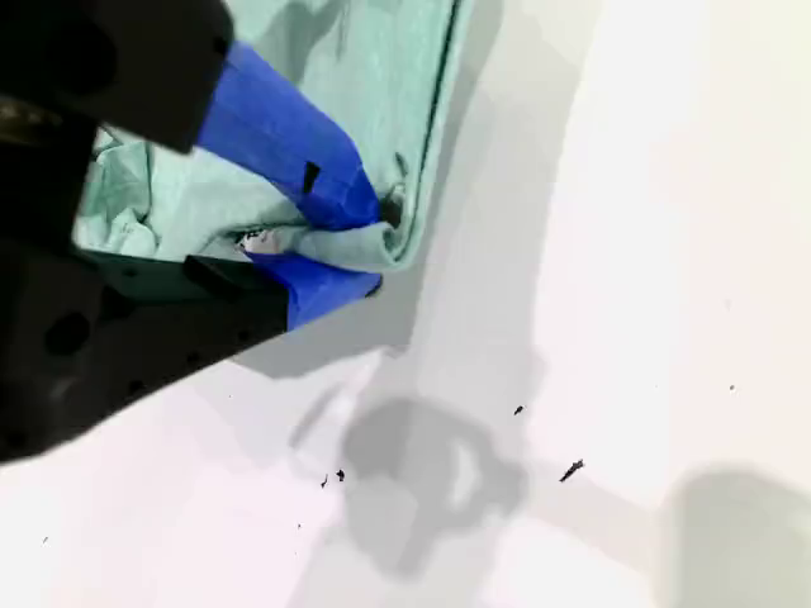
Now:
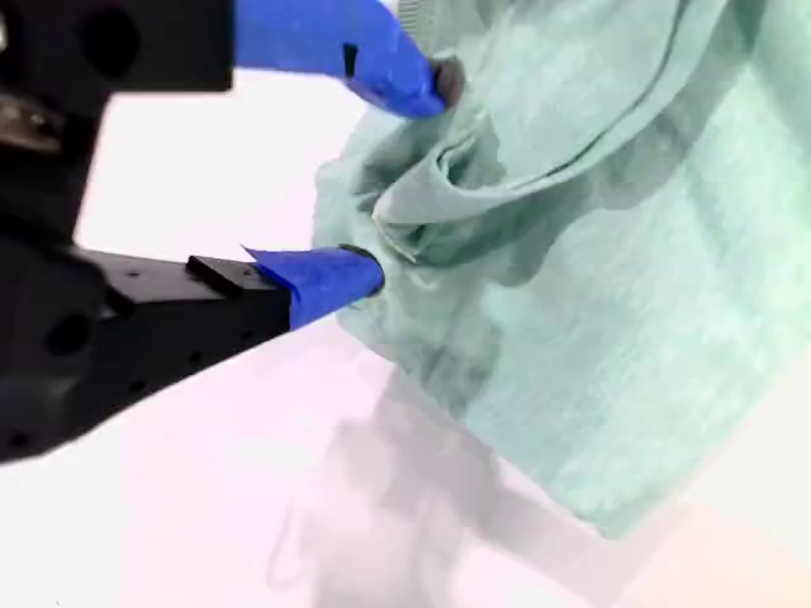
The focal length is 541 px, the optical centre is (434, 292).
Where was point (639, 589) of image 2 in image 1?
[201, 408]
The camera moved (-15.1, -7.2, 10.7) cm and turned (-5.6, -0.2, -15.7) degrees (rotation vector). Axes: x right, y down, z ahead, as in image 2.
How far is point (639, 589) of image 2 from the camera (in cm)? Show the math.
Same point in image 1: (201, 408)
Lens distortion: too large to triangulate
Depth by eye ≈ 12.7 cm
